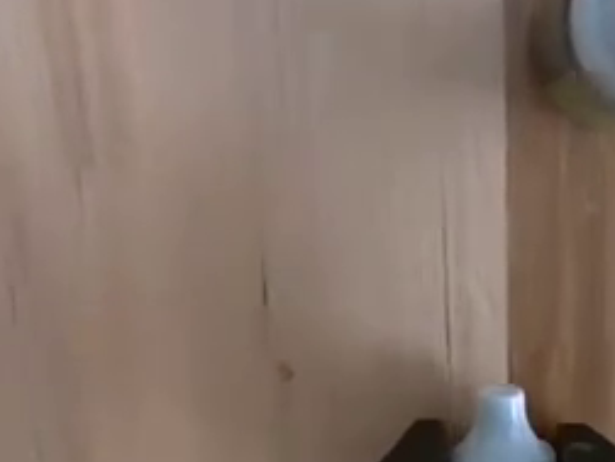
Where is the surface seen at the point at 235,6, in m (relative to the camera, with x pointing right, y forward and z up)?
(-0.008, 0.100, 0.026)

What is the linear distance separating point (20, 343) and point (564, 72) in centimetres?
7.7

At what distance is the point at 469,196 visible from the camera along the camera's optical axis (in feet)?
0.33

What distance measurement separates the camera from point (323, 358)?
104 mm

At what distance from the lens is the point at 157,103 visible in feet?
0.34

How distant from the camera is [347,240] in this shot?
0.10 m

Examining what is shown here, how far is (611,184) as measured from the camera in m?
0.10

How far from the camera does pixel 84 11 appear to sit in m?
0.10

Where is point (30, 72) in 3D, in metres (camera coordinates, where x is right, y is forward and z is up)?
(-0.032, 0.104, 0.019)

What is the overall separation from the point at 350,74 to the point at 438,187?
0.057 feet

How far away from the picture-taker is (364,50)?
0.10 metres

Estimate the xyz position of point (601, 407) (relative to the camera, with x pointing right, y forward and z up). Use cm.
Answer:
(3.9, 10.0, -2.3)

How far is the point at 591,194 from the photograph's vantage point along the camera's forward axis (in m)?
0.10

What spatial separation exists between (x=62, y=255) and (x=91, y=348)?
1.2 cm

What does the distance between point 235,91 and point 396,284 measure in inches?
1.22

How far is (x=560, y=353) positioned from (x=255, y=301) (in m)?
0.04

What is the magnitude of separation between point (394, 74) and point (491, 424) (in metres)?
0.04

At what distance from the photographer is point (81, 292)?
106 mm
